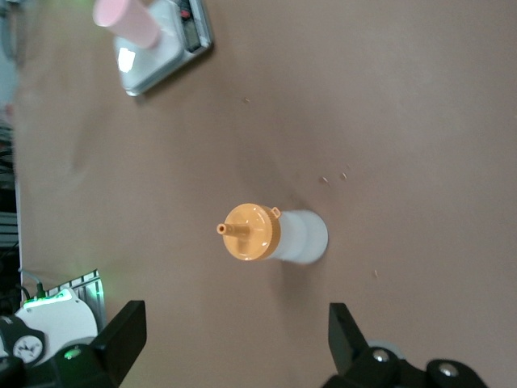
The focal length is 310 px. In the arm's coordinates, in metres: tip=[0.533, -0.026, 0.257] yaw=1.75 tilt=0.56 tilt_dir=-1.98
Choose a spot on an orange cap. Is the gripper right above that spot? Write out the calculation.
Orange cap: pixel (250, 229)
Where the gripper would land: (347, 274)
Error right in the image ≈ -0.051 m
Error up in the image ≈ 0.050 m
Image right, in the arm's axes = (cos(yaw), sin(yaw)) = (cos(1.75), sin(1.75)) = (-0.178, 0.984)
Image up, in the arm's axes = (-sin(yaw), cos(yaw)) = (-0.984, -0.178)
Move = error right × image right + error up × image up = -0.051 × (-0.178, 0.984) + 0.050 × (-0.984, -0.178) = (-0.040, -0.059) m
Target = tip + move = (0.533, -0.026) + (-0.040, -0.059) = (0.493, -0.085) m
Length of the move = √((-0.040)² + (-0.059)²) = 0.071 m
Lined up (within 0.02 m)? 0.071 ≥ 0.02, so no
